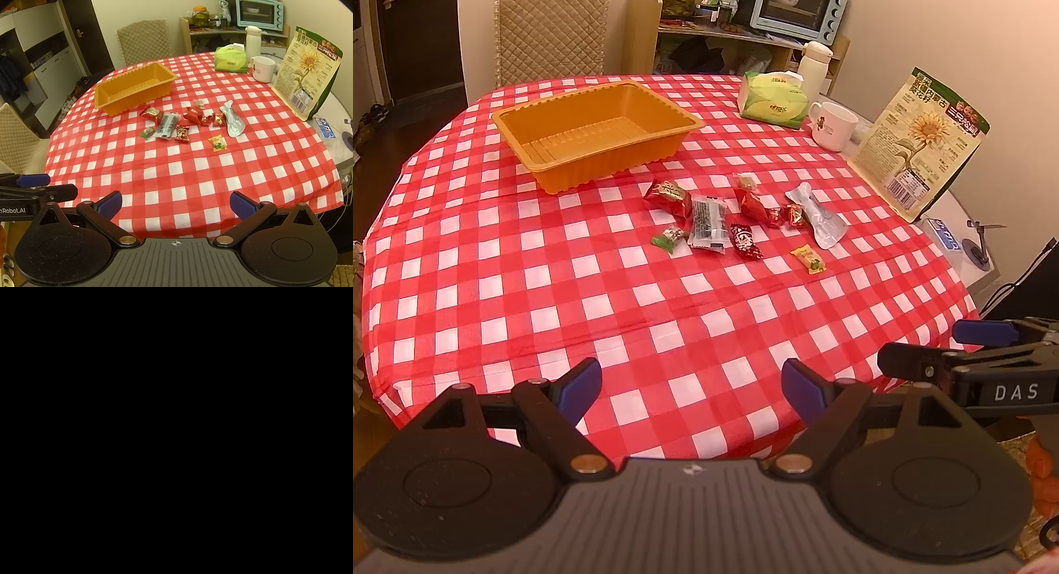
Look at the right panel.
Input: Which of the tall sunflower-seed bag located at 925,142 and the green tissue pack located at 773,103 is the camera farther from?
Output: green tissue pack
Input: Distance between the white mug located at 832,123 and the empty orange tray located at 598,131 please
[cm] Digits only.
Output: 44.7
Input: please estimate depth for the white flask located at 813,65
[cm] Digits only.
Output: 66.0
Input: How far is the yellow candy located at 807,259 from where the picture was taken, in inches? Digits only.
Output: 16.8
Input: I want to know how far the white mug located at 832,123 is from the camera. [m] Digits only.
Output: 0.608
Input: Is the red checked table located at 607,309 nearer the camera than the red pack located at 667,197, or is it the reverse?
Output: red checked table
